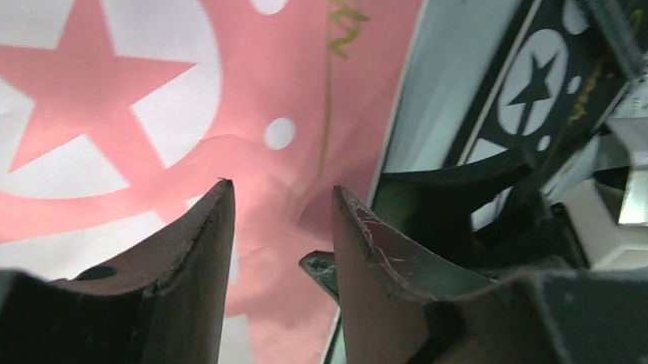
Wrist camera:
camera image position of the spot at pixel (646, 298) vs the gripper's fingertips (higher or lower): lower
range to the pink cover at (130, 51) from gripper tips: 7.7 centimeters
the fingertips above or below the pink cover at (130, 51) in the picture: below
